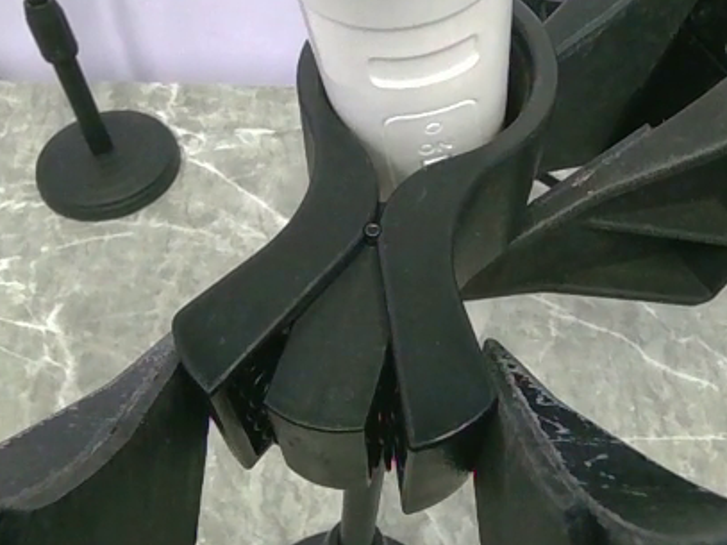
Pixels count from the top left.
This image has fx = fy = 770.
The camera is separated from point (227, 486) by 44cm.
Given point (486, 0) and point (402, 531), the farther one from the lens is point (402, 531).
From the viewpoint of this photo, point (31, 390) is 49cm away.
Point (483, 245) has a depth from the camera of 15cm.
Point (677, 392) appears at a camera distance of 46cm.
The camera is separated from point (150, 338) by 51cm.
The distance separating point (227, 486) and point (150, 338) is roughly 12cm.
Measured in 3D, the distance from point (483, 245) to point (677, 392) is 36cm.
